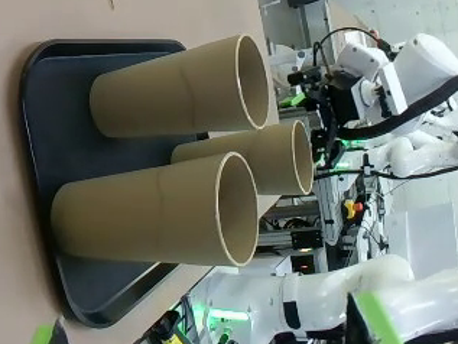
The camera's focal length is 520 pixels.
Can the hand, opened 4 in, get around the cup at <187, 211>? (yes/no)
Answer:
yes
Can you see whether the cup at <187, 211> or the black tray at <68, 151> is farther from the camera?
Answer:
the black tray
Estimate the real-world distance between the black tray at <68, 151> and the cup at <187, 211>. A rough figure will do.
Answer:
15 cm
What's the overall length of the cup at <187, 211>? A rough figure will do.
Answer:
17 cm
